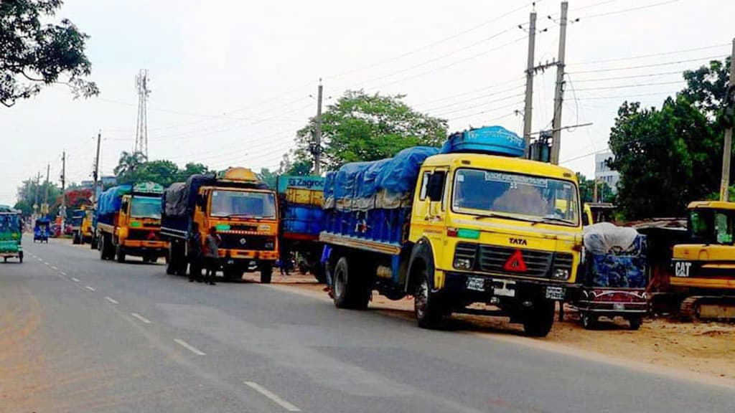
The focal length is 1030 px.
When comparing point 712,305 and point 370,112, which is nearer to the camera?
point 712,305

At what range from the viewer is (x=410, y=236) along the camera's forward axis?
61.6 ft

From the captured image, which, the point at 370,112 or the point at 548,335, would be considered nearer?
the point at 548,335

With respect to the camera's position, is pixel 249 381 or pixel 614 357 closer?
pixel 249 381

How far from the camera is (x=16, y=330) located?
1584 cm

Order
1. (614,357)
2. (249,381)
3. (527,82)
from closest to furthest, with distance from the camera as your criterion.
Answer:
1. (249,381)
2. (614,357)
3. (527,82)

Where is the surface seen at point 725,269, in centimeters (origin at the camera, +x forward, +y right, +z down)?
(2331, 812, 144)

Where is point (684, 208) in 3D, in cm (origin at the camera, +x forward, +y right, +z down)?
(4447, 1371, 8)

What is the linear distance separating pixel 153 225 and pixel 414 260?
1035 inches

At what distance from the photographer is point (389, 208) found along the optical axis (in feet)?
65.8

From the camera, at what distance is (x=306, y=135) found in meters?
79.8

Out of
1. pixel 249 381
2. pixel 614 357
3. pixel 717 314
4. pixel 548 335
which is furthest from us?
pixel 717 314

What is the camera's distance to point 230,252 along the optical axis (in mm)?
30641

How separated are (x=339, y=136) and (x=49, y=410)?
66426 millimetres

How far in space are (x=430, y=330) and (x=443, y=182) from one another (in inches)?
104

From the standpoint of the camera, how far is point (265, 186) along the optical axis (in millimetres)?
31750

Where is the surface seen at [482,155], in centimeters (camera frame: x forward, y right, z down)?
(1841, 206, -92)

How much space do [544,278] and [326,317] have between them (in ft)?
15.1

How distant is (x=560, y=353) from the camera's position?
1551cm

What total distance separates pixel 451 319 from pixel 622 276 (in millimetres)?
3552

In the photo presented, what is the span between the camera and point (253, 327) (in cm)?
1709

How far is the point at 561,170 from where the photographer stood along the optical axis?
18.0 m

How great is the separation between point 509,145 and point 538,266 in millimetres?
2953
